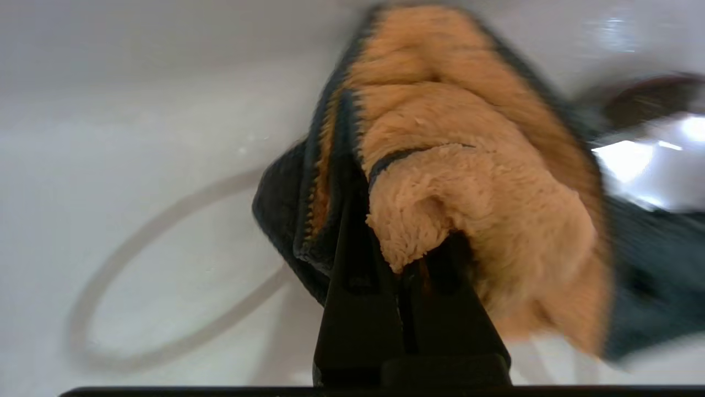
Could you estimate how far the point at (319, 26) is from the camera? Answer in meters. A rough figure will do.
0.15 meters.
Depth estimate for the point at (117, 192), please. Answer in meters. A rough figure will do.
0.15 meters.
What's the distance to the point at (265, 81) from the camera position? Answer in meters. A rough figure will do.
0.15 meters.
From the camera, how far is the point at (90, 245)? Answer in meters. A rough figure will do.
0.15 meters.
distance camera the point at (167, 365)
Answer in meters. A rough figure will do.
0.16 meters.
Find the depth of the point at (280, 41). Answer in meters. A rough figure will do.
0.15 meters.
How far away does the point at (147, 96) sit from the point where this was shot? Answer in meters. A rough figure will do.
0.15 meters.
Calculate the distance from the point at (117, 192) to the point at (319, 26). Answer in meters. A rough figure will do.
0.11 meters.
